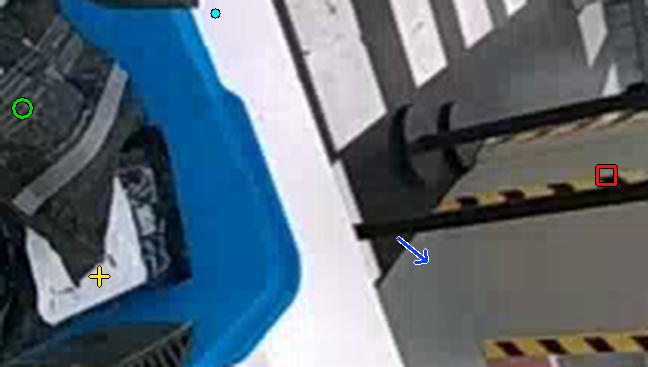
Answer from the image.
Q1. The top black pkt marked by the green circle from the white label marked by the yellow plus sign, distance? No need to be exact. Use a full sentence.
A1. The vector from the top black pkt marked by the green circle to the white label marked by the yellow plus sign has a length of 9cm.

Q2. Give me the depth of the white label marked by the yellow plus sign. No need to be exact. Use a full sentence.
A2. The range from the camera to the white label marked by the yellow plus sign is 32cm.

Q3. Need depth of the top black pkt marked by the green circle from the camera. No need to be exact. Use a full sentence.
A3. Along the camera's viewing axis, the top black pkt marked by the green circle is 26cm out.

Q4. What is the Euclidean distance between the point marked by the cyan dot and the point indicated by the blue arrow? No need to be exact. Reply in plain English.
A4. Straight-line distance, the point marked by the cyan dot to the point indicated by the blue arrow: 207cm.

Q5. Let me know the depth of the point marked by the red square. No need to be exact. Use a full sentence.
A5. Relative to the camera, the point marked by the red square sits at a depth of 231cm.

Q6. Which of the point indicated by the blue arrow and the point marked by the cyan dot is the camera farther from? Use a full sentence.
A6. As for the point indicated by the blue arrow and the point marked by the cyan dot, the farther away is the point indicated by the blue arrow.

